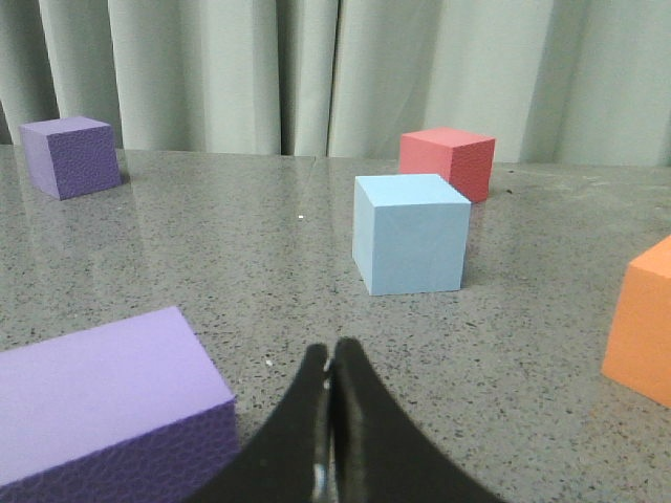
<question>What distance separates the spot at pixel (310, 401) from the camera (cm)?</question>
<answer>9</answer>
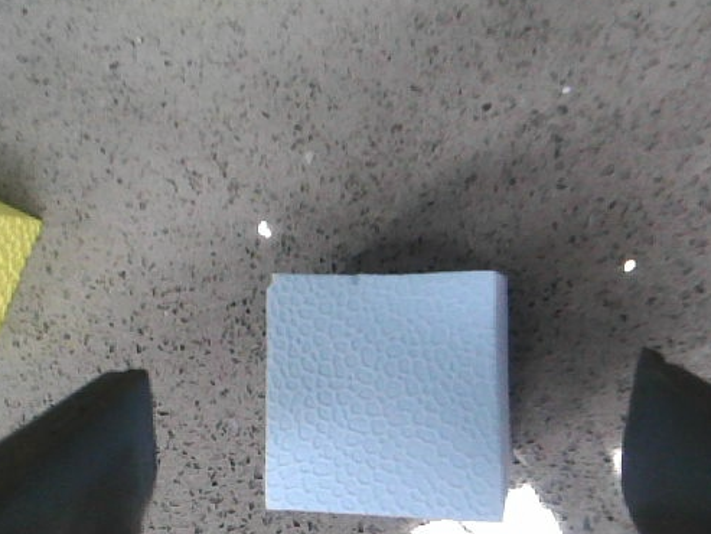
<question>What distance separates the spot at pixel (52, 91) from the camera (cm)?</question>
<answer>27</answer>
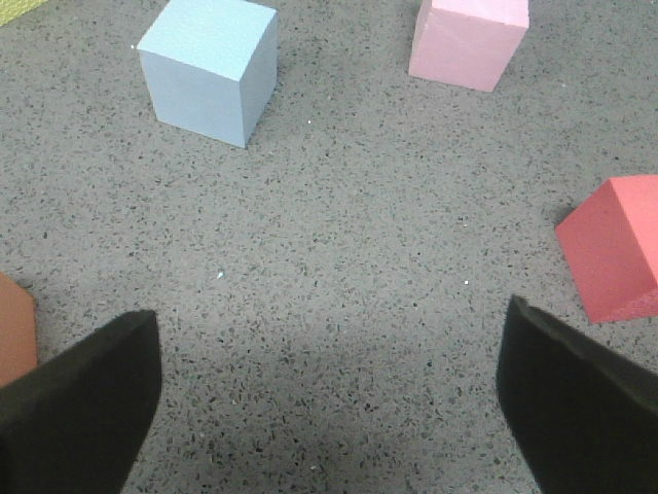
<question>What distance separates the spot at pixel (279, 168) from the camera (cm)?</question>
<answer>32</answer>
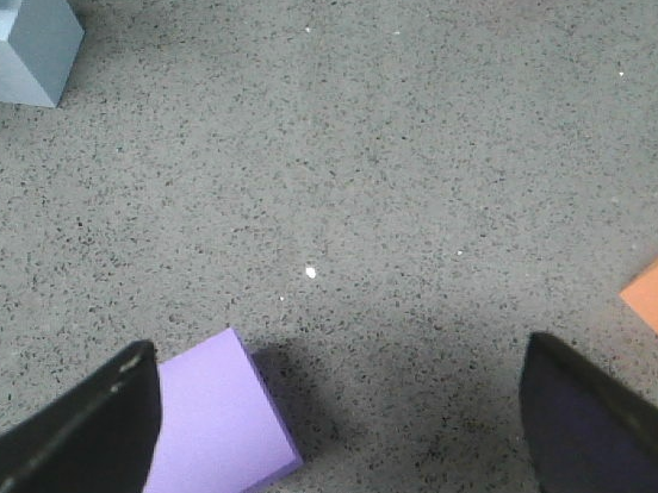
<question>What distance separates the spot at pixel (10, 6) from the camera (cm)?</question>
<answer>31</answer>
